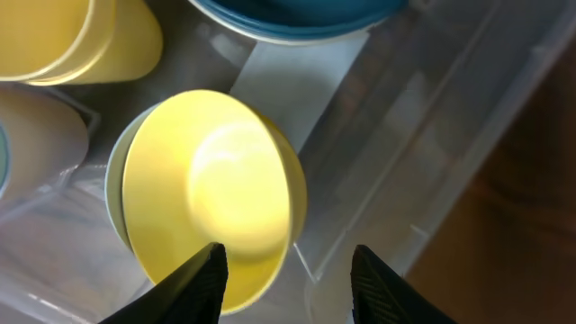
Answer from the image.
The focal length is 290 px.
To center the yellow cup at 91,41 on the gripper's axis, what sideways and vertical motion is required in centimetres?
=> 8.4 cm to the left, then 6.6 cm up.
Estimate the straight-line distance from the gripper tips to the yellow bowl at 214,188. Give it in centimetres.
=> Roughly 11.3 cm.
In the direction the fingers point, how far is the yellow cup at 91,41 ahead of the jaws in centimetres?
=> Roughly 6.2 cm.
